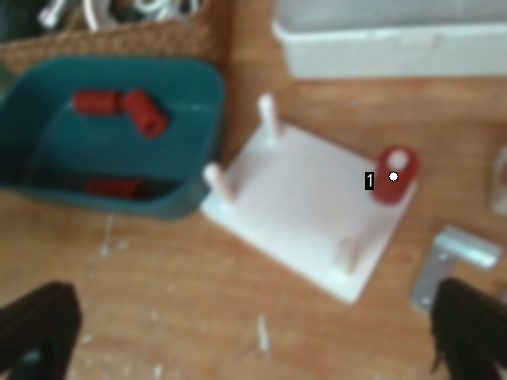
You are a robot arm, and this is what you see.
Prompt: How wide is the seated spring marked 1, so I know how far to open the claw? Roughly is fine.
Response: 3 cm.

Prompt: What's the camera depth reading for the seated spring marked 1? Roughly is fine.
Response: 29 cm.

